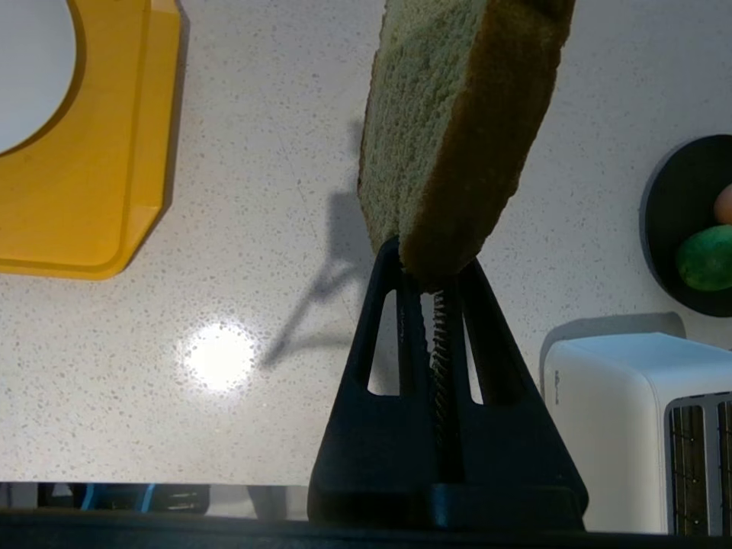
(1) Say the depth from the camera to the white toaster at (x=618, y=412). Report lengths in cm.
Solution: 38.9 centimeters, roughly.
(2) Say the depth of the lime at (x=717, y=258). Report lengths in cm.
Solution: 48.8 centimeters, roughly.
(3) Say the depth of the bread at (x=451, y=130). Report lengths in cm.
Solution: 7.3 centimeters, roughly.
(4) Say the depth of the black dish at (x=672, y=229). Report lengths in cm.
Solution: 53.4 centimeters, roughly.
